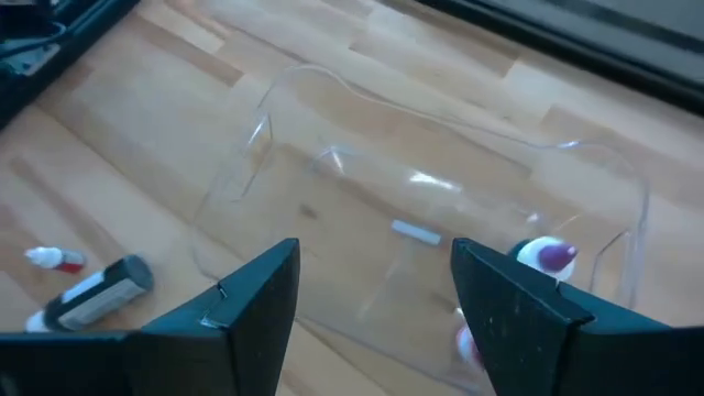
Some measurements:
- How much reach is still needed along the approach axis to get level with the tub at (441, 198)?
- 21.7 cm
- How far should the hand move laterally to line up with the tub at (441, 198)?
- right by 7.3 cm
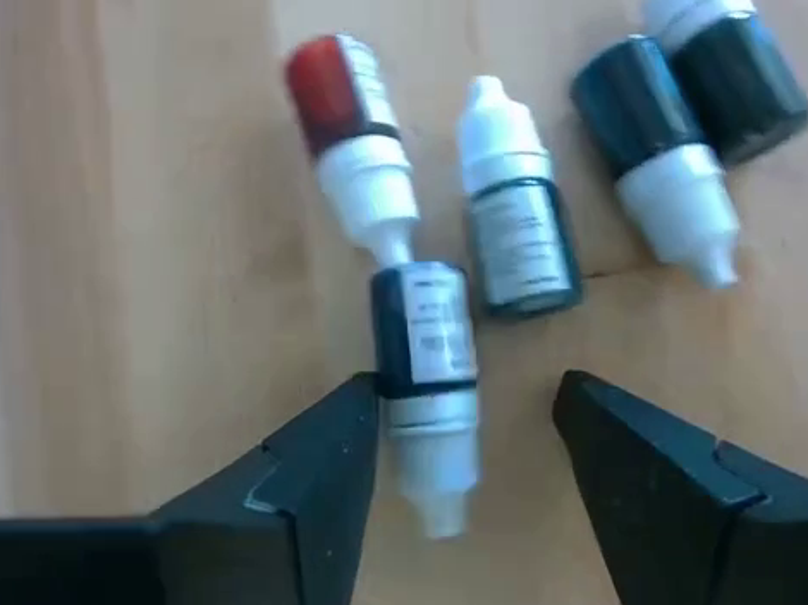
- How far should the hand move laterally to line up with the white cap at (437, 458)?
- left by 1.0 cm
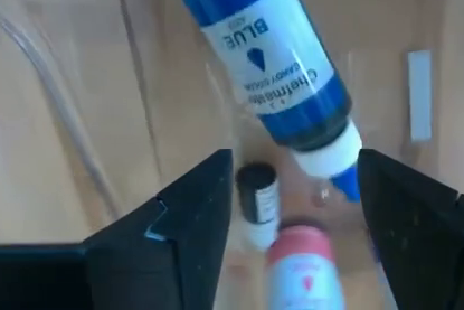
- How far should the hand move laterally to line up with the blue-labelled bottle at (261, 40)?
- left by 1.3 cm
